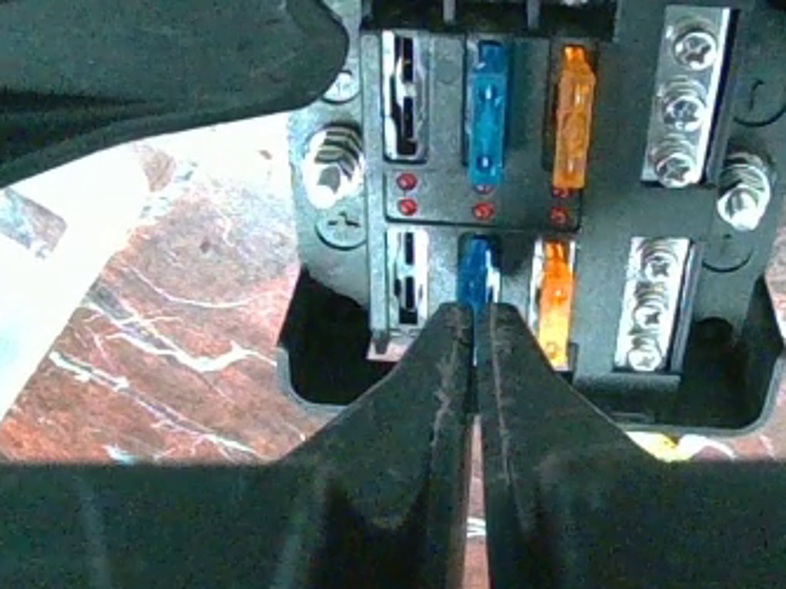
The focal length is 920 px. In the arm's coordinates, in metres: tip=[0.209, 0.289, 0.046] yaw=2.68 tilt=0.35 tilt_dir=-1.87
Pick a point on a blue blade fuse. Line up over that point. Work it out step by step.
Blue blade fuse: at (472, 263)
Spot straight below the gripper: (453, 279)
Offset right in the image ≈ 0.003 m
Offset up in the image ≈ 0.005 m
Image right, in the arm's axes = (cos(yaw), sin(yaw)) = (cos(2.68), sin(2.68)) = (-0.895, 0.445)
Image up, in the arm's axes = (-sin(yaw), cos(yaw)) = (-0.445, -0.895)
Move = offset right × image right + offset up × image up = 0.003 × (-0.895, 0.445) + 0.005 × (-0.445, -0.895) = (-0.005, -0.003) m
Target = tip + move = (0.209, 0.289) + (-0.005, -0.003) = (0.204, 0.286) m
Length of the move = √((-0.005)² + (-0.003)²) = 0.006 m
Already lined up (within 0.02 m)? 0.006 < 0.02, so yes
